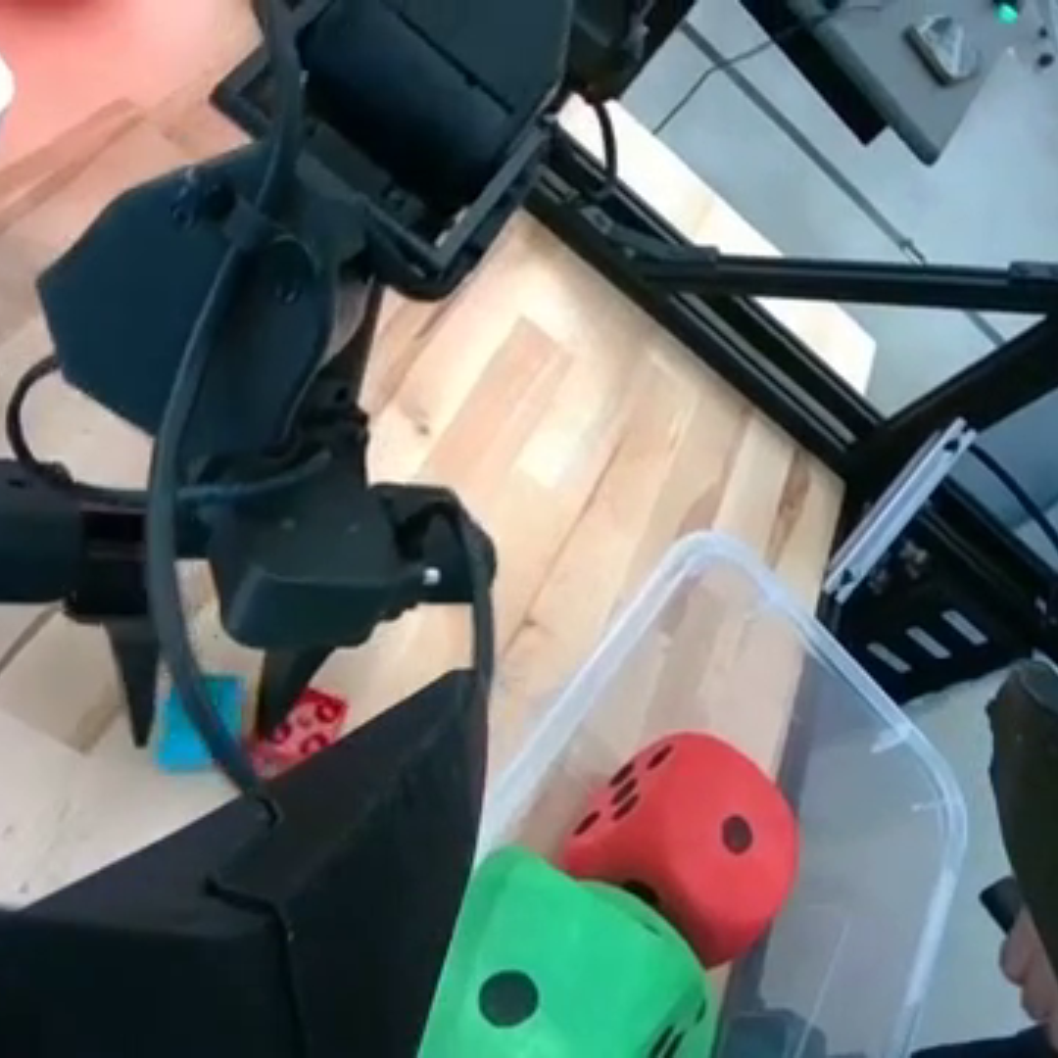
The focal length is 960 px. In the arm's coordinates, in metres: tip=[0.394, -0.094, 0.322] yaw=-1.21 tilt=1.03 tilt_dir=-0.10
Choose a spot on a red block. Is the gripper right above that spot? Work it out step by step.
Red block: at (683, 836)
Spot straight below the gripper: (134, 960)
Gap right in the picture ~ 0.183 m
Gap up in the picture ~ 0.054 m
Picture right, in the arm's axes = (cos(yaw), sin(yaw)) = (cos(-1.21), sin(-1.21)) = (0.353, -0.936)
Picture up, in the arm's axes = (-sin(yaw), cos(yaw)) = (0.936, 0.353)
Move = gap right * picture right + gap up * picture up = 0.183 * (0.353, -0.936) + 0.054 * (0.936, 0.353) = (0.115, -0.152) m
Goal = tip + move = (0.394, -0.094) + (0.115, -0.152) = (0.509, -0.246) m
Distance to move = sqrt(0.115**2 + (-0.152)**2) = 0.191 m
Lined up (within 0.02 m)? 0.191 >= 0.02, so no
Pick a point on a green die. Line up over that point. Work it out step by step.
Green die: at (571, 980)
Spot straight below the gripper: (134, 960)
Gap right in the picture ~ 0.098 m
Gap up in the picture ~ -0.010 m
Picture right, in the arm's axes = (cos(yaw), sin(yaw)) = (cos(-1.21), sin(-1.21)) = (0.353, -0.936)
Picture up, in the arm's axes = (-sin(yaw), cos(yaw)) = (0.936, 0.353)
Move = gap right * picture right + gap up * picture up = 0.098 * (0.353, -0.936) + (-0.010) * (0.936, 0.353) = (0.025, -0.095) m
Goal = tip + move = (0.394, -0.094) + (0.025, -0.095) = (0.419, -0.189) m
Distance to move = sqrt(0.025**2 + (-0.095)**2) = 0.098 m
Lined up to begin with (within 0.02 m)? 0.098 >= 0.02, so no
